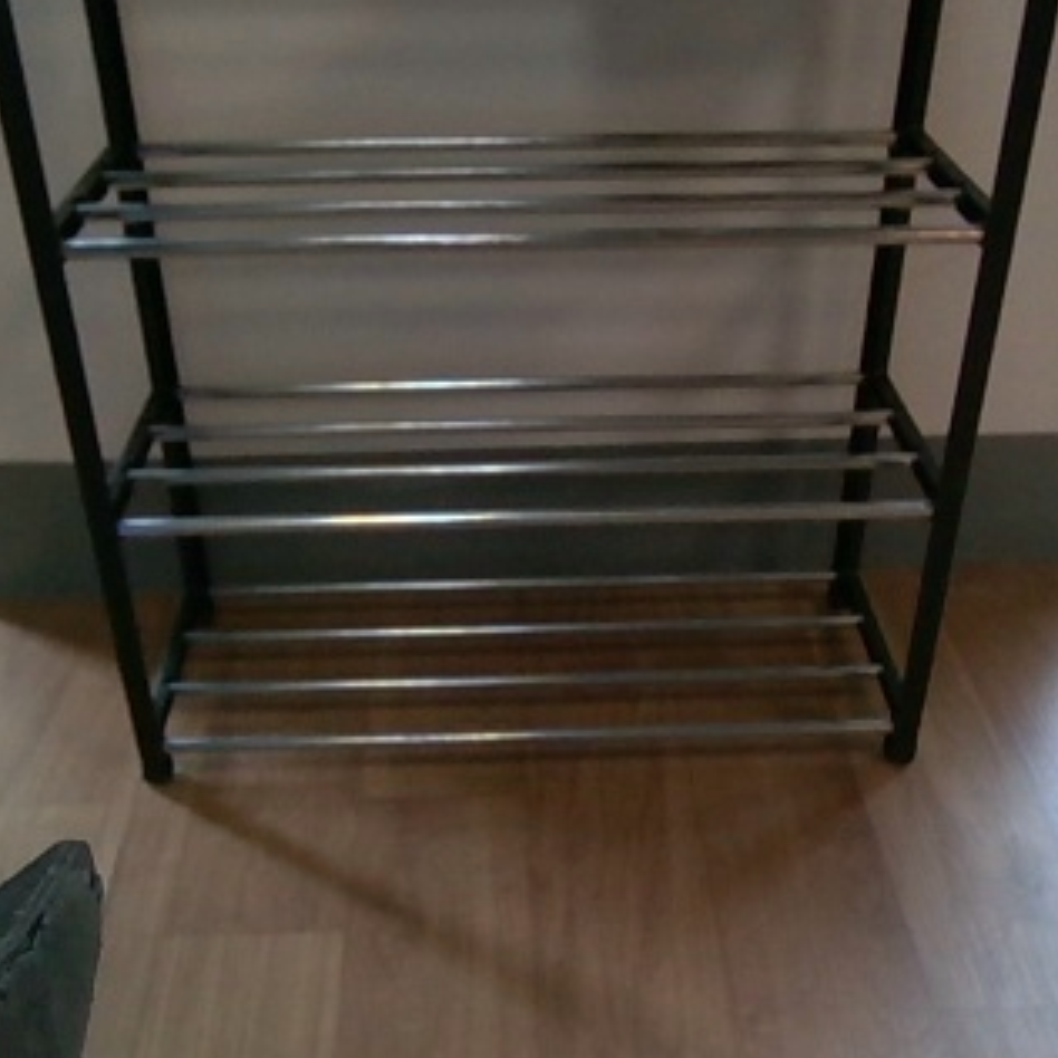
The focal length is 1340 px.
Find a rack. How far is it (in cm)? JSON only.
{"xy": [430, 657], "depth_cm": 97.3}
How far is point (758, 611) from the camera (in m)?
1.03
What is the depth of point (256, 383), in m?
0.98
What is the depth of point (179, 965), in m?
0.73
